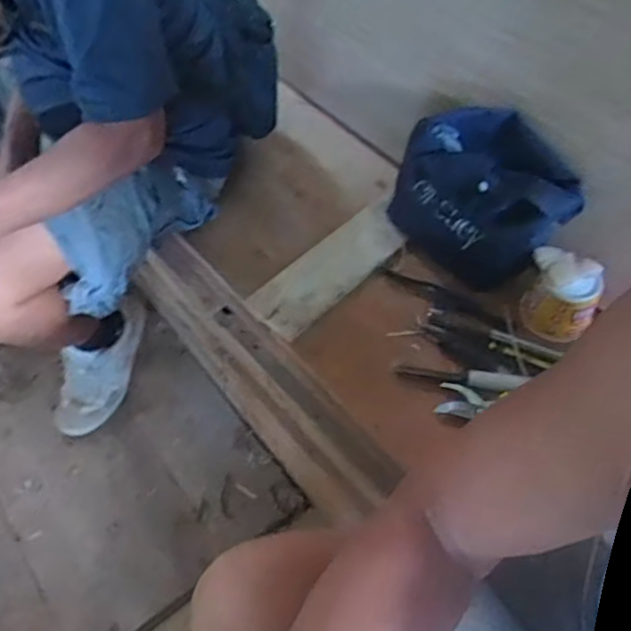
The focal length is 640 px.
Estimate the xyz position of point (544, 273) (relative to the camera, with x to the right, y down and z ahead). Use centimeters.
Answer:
(28.9, -5.4, 80.6)

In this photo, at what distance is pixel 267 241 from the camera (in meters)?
0.958

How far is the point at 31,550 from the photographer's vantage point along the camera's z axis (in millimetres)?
967

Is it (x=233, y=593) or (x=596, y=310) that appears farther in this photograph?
(x=596, y=310)

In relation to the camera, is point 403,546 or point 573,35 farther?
point 573,35

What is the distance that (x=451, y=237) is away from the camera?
33.44 inches

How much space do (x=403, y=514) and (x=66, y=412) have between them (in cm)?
79.4

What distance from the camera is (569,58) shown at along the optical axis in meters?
0.753

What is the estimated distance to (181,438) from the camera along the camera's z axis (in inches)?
41.75

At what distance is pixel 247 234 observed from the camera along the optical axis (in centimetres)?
94.9

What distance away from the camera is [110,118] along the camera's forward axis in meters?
0.673

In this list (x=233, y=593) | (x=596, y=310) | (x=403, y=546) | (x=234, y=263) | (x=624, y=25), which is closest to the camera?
(x=403, y=546)

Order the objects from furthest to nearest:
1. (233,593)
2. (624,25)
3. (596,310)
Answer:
(596,310)
(624,25)
(233,593)

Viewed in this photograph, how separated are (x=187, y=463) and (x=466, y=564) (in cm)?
69.7

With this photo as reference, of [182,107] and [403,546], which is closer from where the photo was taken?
[403,546]

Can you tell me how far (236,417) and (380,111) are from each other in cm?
54.6

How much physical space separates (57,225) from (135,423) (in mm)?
446

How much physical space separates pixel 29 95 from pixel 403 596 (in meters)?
0.748

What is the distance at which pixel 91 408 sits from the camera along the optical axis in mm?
1055

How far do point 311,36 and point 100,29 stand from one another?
502 millimetres

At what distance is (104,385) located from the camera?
104.8cm

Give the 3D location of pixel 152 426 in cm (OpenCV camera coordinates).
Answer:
(-27.4, 18.7, 107.4)

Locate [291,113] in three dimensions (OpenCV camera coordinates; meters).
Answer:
(-0.041, -0.353, 1.115)
